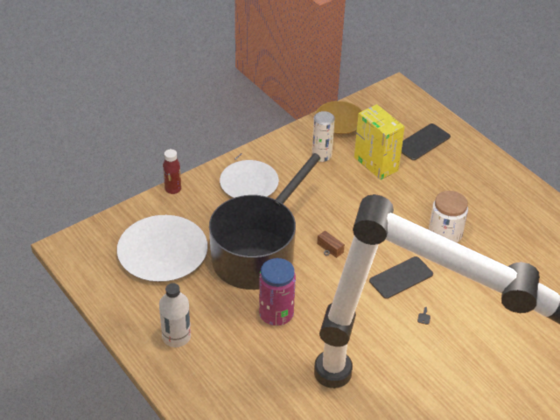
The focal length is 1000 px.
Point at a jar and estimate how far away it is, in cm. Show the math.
Pixel: (276, 291)
Endpoints: (259, 291), (294, 291)
Size in the image = 294 - 259 = 35 px
True size: about 7.6 cm
Distance = focal length * true size / size in the image = 1000 * 7.6 / 35 = 217.1 cm
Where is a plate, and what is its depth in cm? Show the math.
Pixel: (248, 178)
Endpoints: (219, 179), (277, 176)
Size in the image = sqrt((277 - 219)^2 + (179 - 176)^2) = 58 px
True size: about 14.7 cm
Distance = focal length * true size / size in the image = 1000 * 14.7 / 58 = 253.4 cm
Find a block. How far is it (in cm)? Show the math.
Pixel: (331, 243)
Endpoints: (319, 235), (342, 252)
Size in the image = sqrt((342 - 319)^2 + (252 - 235)^2) = 29 px
True size: about 6.9 cm
Distance = focal length * true size / size in the image = 1000 * 6.9 / 29 = 237.9 cm
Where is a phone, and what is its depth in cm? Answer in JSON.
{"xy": [401, 277], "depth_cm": 233.4}
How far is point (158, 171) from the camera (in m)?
3.946
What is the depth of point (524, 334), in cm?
223.4
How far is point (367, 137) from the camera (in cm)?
254.6
